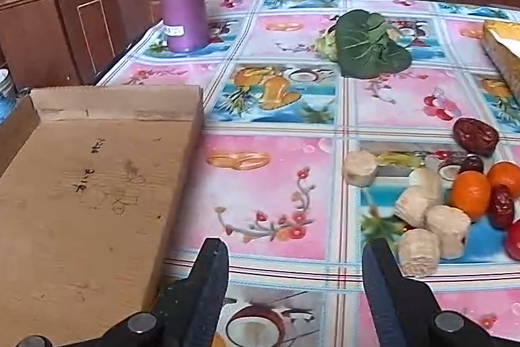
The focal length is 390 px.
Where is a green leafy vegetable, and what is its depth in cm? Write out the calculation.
Location: (368, 51)
Edges: (361, 10), (378, 75)
Span in pixels = √((378 - 361)² + (75 - 10)²) = 67 px
Physical span ≈ 7.8 cm
Distance from the camera = focal length × physical span / span in pixels = 390 × 7.8 / 67 = 45.4 cm
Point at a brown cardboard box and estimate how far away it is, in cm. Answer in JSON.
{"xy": [49, 238], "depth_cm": 23.8}
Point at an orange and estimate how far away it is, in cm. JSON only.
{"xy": [470, 190], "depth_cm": 24.2}
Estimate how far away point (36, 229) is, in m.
0.24
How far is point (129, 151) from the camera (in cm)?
32.0
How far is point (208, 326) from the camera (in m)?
0.09
